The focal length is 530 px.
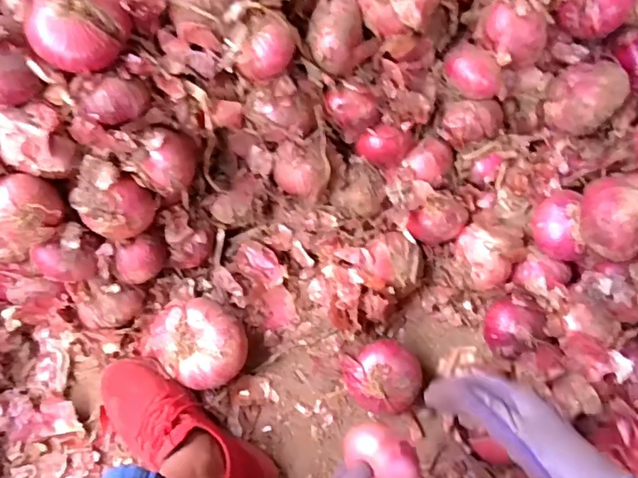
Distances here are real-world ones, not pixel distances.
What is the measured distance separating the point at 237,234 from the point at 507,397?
41.1cm

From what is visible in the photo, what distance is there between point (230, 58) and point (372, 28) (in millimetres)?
166

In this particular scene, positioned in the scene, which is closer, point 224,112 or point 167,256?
point 224,112

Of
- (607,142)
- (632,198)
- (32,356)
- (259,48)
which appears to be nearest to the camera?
(632,198)

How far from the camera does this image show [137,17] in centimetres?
56.5

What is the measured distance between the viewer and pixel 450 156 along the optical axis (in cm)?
66.0

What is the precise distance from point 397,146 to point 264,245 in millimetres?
207

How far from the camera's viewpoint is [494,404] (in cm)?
39.9

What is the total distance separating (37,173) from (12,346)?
256 millimetres

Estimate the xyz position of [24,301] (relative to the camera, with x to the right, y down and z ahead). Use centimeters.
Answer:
(-34.2, 7.5, 63.9)

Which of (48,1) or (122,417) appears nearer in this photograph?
(48,1)

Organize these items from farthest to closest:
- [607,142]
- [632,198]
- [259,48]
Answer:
[607,142] → [259,48] → [632,198]

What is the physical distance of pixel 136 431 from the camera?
598mm

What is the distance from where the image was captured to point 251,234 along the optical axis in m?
0.68

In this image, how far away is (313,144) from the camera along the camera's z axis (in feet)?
2.06

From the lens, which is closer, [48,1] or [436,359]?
[48,1]

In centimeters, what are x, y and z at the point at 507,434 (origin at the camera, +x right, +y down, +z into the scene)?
(14.7, 15.2, 38.9)

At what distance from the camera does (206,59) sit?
1.864ft

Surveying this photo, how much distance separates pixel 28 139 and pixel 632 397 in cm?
68.8

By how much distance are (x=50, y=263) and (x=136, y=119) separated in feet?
0.65

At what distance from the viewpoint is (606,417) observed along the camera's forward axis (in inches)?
22.33

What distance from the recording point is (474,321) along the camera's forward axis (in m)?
0.65

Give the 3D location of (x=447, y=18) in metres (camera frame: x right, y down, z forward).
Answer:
(0.156, -0.262, 0.637)
